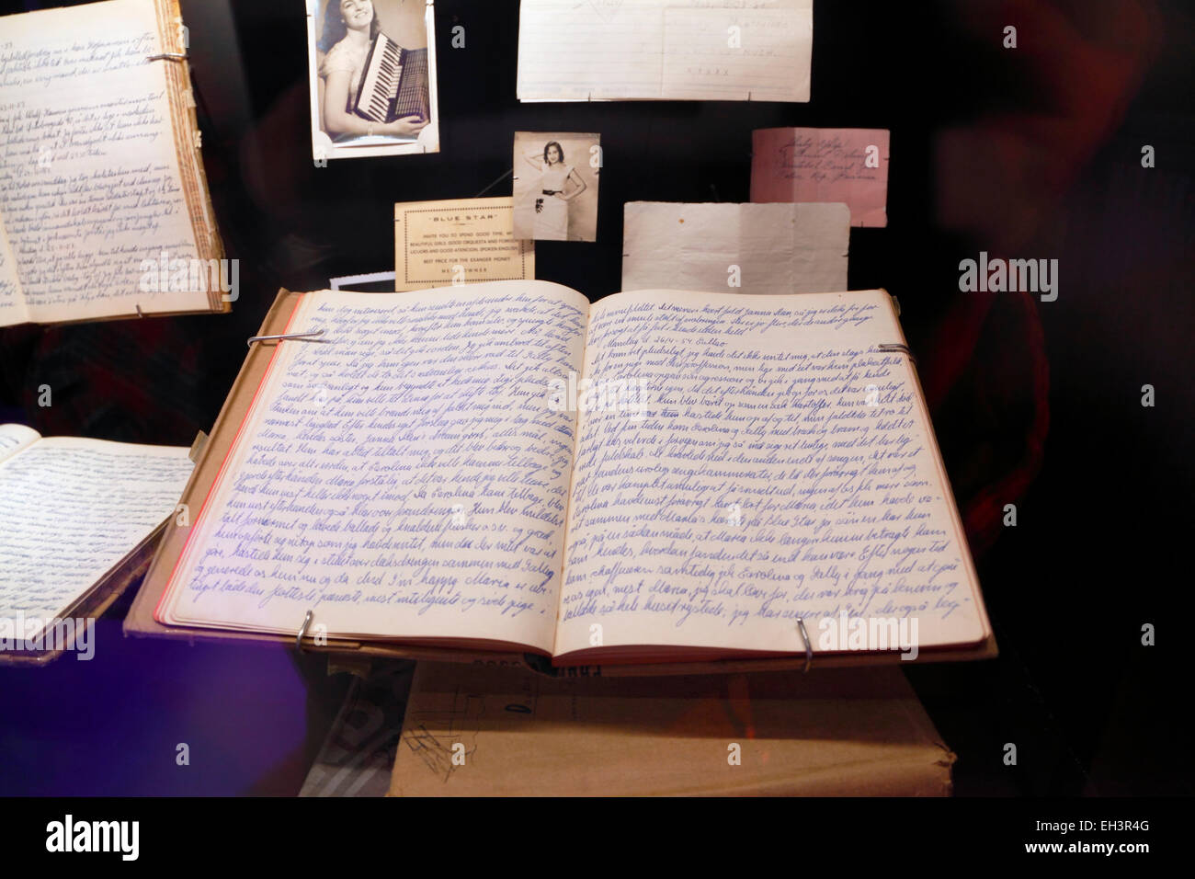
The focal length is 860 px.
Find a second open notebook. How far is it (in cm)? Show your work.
Pixel: (585, 478)
Edge pixels: (220, 478), (943, 478)
Span in the image = 943 − 220 = 723 px
Actual span ≈ 32.8 cm
Depth = focal length × actual span ÷ span in the image = 860 × 32.8 ÷ 723 = 39.0 cm
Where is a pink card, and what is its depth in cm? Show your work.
Pixel: (824, 169)
Edge pixels: (753, 157), (887, 179)
Span in the image = √((887 − 753)² + (179 − 157)²) = 136 px
Actual span ≈ 7.8 cm
Depth = focal length × actual span ÷ span in the image = 860 × 7.8 ÷ 136 = 49.3 cm
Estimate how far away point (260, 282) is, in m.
0.54
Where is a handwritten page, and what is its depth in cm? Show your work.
Pixel: (756, 481)
Edge pixels: (577, 441), (961, 528)
Span in the image = √((961 − 577)² + (528 − 441)²) = 394 px
Actual span ≈ 17.7 cm
Depth = focal length × actual span ÷ span in the image = 860 × 17.7 ÷ 394 = 38.6 cm
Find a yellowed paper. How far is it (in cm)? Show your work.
Pixel: (735, 246)
Edge pixels: (622, 246), (845, 249)
Span in the image = √((845 − 622)² + (249 − 246)²) = 223 px
Actual span ≈ 12.9 cm
Depth = focal length × actual span ÷ span in the image = 860 × 12.9 ÷ 223 = 49.7 cm
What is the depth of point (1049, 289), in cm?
44.0
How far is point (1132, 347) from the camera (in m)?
0.39
